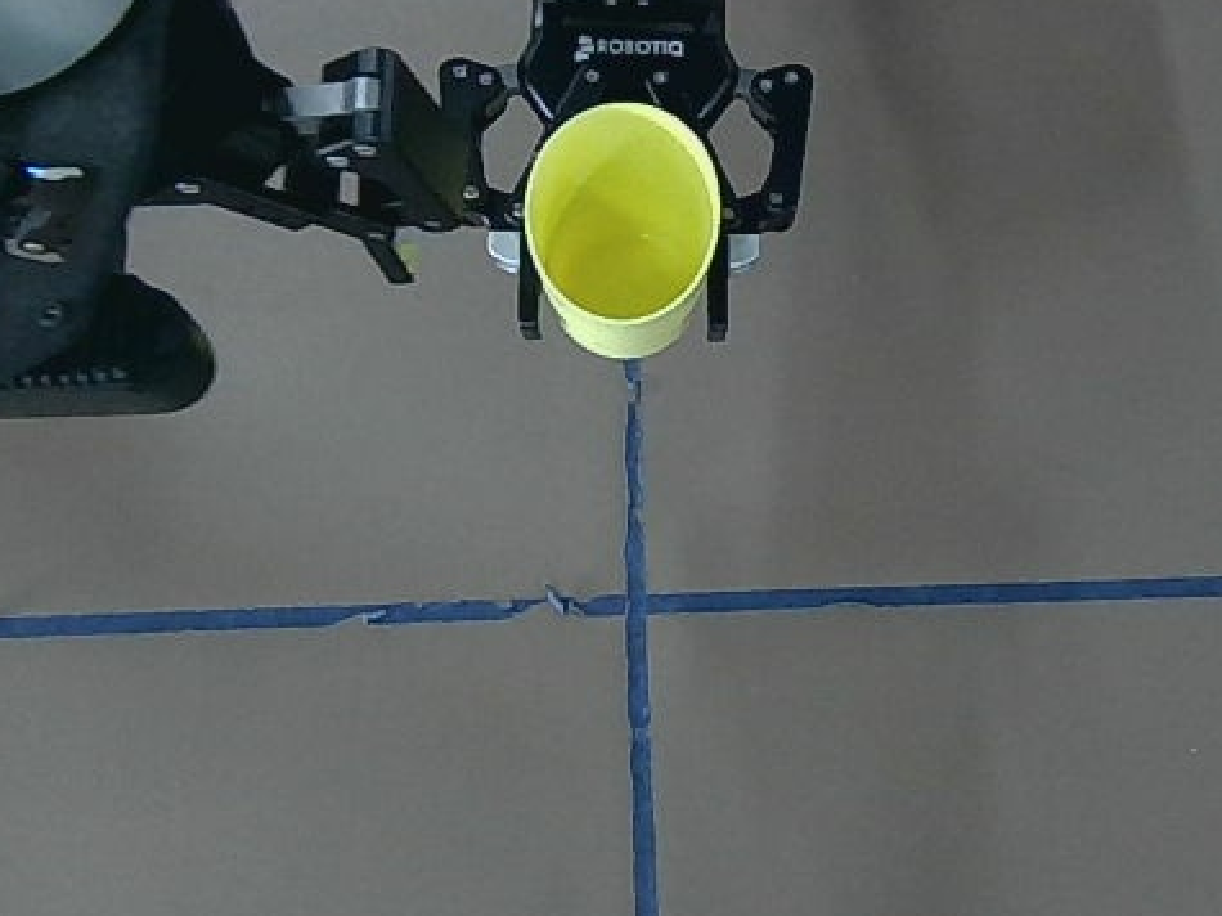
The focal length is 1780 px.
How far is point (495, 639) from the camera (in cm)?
82.5
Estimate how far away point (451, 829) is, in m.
0.786
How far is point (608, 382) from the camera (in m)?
0.882
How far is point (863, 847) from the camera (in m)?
0.791
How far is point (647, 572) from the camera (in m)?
0.843
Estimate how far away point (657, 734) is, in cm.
81.1
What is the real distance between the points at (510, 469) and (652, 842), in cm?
19.1
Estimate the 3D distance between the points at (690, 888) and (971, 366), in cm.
29.1
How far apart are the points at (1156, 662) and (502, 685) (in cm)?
30.6
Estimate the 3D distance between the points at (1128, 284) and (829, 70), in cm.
19.7
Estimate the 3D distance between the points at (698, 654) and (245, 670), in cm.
20.8
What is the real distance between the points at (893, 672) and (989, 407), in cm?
14.6
